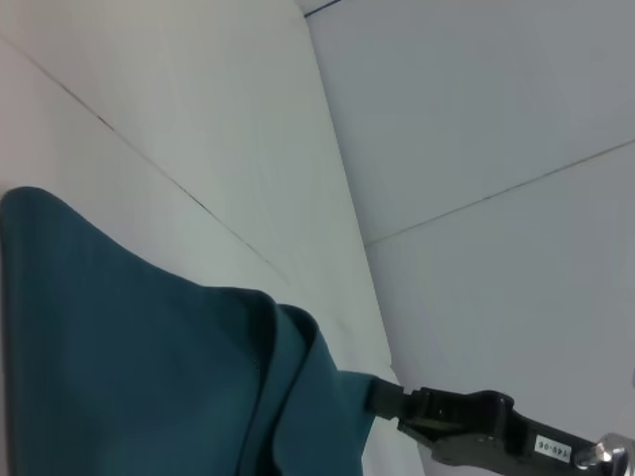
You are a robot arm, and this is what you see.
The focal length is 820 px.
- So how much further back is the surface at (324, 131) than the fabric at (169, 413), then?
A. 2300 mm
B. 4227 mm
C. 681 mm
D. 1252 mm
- C.
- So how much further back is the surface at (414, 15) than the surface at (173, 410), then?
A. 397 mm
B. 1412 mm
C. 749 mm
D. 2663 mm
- C.
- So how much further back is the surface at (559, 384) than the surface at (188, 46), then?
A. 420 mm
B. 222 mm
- B.
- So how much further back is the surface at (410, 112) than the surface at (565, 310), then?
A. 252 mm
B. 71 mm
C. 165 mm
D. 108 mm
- C.
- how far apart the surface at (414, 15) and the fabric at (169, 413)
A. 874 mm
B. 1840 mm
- A.
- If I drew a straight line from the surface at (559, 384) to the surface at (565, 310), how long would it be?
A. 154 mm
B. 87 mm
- B.
